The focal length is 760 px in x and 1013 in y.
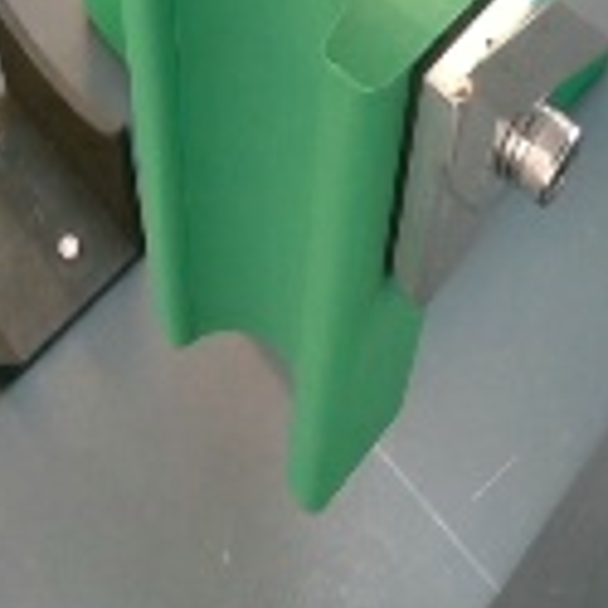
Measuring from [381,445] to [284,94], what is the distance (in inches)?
8.99

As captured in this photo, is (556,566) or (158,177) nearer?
(158,177)

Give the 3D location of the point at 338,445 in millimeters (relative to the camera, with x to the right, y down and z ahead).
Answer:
(7, 22, 162)

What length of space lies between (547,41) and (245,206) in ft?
0.261

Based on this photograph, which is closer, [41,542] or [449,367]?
[41,542]

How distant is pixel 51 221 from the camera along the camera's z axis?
385 mm

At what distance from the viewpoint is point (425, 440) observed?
356mm

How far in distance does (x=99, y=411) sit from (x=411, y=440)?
0.145 m

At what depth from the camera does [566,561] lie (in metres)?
0.312

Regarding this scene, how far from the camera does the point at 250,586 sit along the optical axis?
324mm

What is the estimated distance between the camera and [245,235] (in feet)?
0.557

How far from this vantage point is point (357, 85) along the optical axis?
0.100 metres

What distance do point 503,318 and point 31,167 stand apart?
25.3 cm

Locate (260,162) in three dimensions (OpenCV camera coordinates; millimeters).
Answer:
(-9, -22, 155)

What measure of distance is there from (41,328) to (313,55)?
26.4 centimetres

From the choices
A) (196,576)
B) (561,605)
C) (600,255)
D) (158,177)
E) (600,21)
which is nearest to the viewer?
(600,21)

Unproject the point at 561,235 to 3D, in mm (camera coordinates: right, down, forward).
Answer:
(136, -27, 407)

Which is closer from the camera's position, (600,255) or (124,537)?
(124,537)

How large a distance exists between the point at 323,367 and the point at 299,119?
3.5cm

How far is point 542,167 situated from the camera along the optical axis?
10.4 centimetres

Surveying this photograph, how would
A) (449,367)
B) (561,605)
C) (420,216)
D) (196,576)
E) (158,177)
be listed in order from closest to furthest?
(420,216) → (158,177) → (561,605) → (196,576) → (449,367)

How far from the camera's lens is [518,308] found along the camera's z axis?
38.7cm

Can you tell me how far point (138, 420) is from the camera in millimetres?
351
